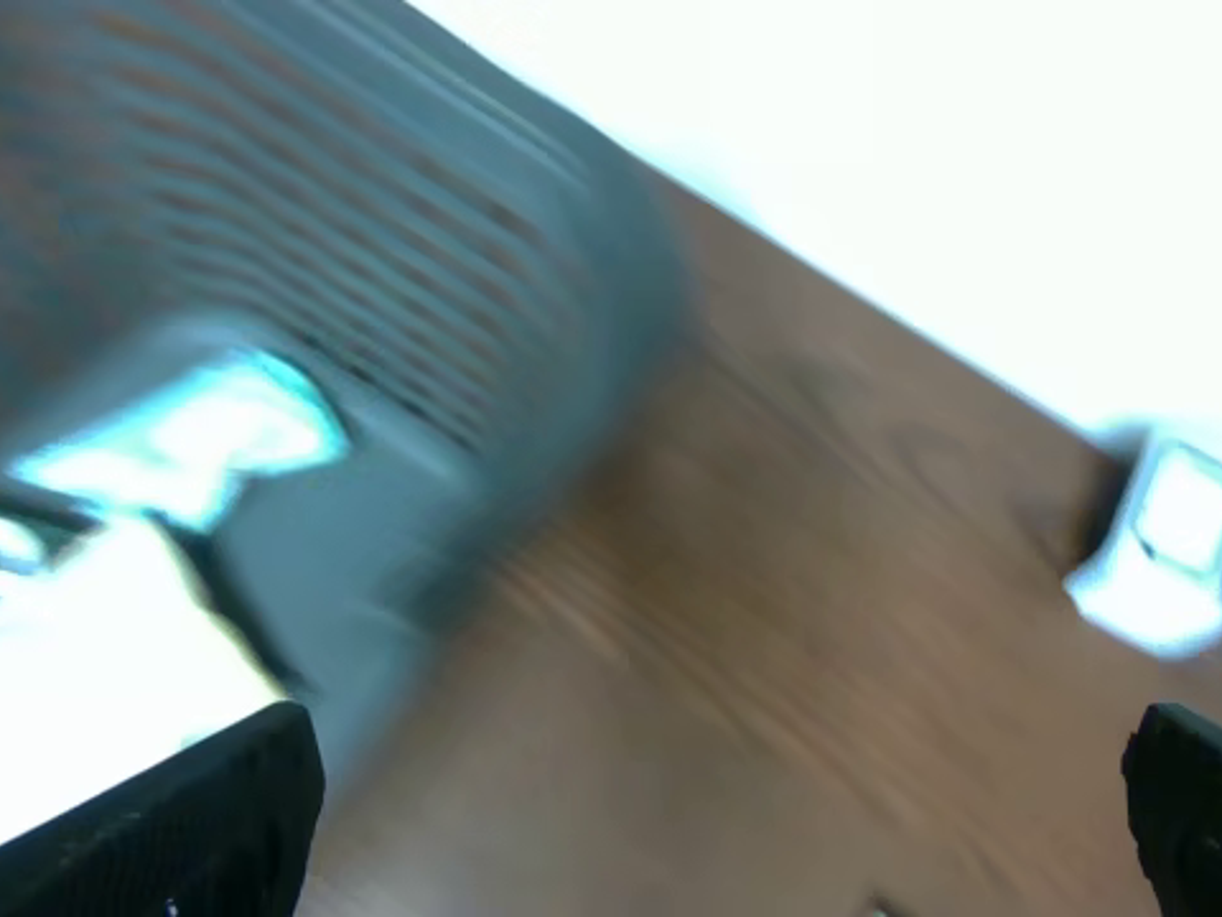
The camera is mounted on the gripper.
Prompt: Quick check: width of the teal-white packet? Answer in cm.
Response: 7.4

